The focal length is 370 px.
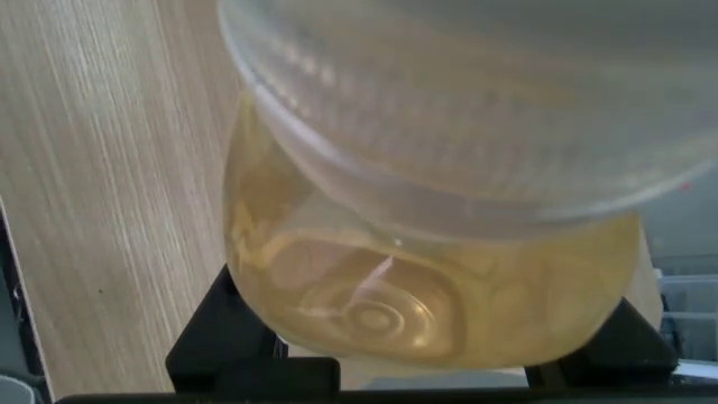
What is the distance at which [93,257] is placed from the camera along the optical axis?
0.873ft

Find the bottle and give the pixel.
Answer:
(425, 258)

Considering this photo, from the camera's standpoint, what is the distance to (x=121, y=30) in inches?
12.30

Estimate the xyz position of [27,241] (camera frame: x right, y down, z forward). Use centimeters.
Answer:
(-22.4, 2.8, 24.5)

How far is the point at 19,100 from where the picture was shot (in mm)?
257

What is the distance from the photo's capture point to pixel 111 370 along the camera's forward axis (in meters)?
0.272

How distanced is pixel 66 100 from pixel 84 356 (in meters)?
0.191

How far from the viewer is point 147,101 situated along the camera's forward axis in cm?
31.9

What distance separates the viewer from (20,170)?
0.251m

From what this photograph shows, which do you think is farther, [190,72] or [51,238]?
[190,72]

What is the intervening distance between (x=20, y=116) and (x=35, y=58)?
46 mm

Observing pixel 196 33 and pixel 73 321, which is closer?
pixel 73 321

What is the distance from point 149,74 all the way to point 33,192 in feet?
0.442

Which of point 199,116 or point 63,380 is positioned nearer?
point 63,380

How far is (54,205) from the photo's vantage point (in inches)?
10.23

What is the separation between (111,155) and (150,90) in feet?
0.230

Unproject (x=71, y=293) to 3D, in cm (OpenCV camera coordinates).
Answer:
(-20.2, 6.6, 25.5)

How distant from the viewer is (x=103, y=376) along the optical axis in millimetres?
270
